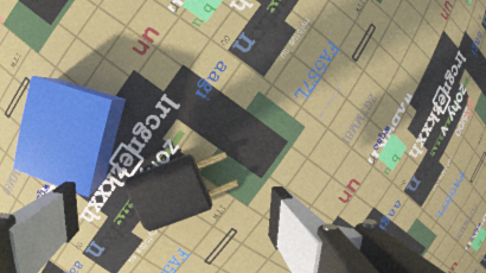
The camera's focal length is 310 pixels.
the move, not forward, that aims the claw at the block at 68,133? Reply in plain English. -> Move 57 millimeters left and 36 millimeters up.
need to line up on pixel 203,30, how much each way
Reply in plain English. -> 16 millimeters right and 97 millimeters up to line up with pixel 203,30.
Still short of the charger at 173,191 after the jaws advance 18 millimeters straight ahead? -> yep
